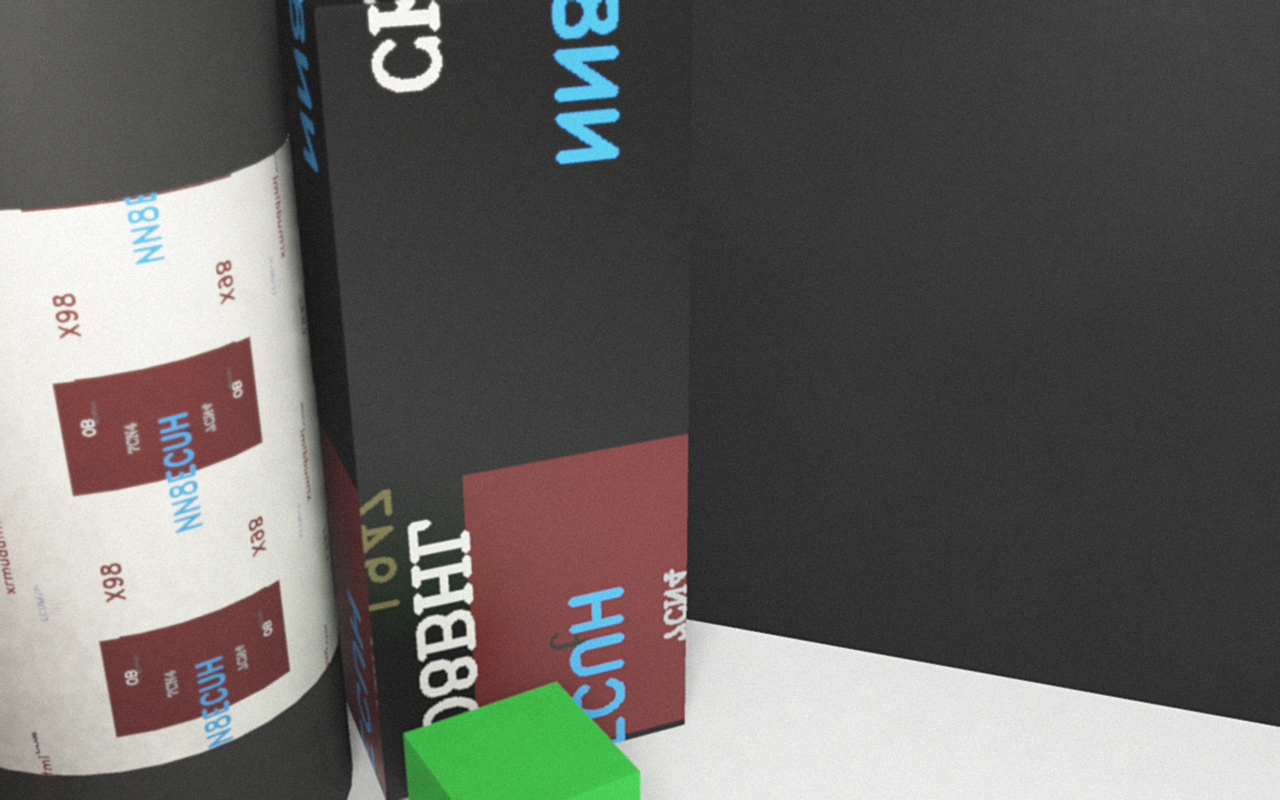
What's the z-distance of the spot at pixel column 689, row 431 from the camera? Use a full sentence.

Relative to the camera, the spot at pixel column 689, row 431 sits at a depth of 70.0 cm.

What's the distance to the spot at pixel column 81, row 512 from the camera position? Use a full sentence.

Looking through the camera, the spot at pixel column 81, row 512 is about 26.4 cm away.

Does the gap between the lens and the spot at pixel column 253, row 568 exceed 13 cm? Return a boolean.

true

If I'm looking through this camera, how far away is the spot at pixel column 376, row 643? Use a full sentence.

The distance from the camera to the spot at pixel column 376, row 643 is 32.0 cm.

In terms of distance from the camera, by what margin does the spot at pixel column 1153, row 71 exceed the spot at pixel column 611, row 633? Use a full sentence.

The distance from the camera to the spot at pixel column 1153, row 71 exceeds that to the spot at pixel column 611, row 633 by 22.4 cm.

How far is the spot at pixel column 376, row 643 located from the spot at pixel column 253, row 568? Use a full sentence.

The distance of the spot at pixel column 376, row 643 from the spot at pixel column 253, row 568 is about 4.2 cm.

What's the z-distance of the spot at pixel column 431, row 663 from the camera? Use a full sentence.

The range from the camera to the spot at pixel column 431, row 663 is 32.8 cm.

how far away is the spot at pixel column 431, row 663 from the spot at pixel column 689, row 431
Use a full sentence.

As the crow flies, the spot at pixel column 689, row 431 to the spot at pixel column 431, row 663 is 38.2 cm.

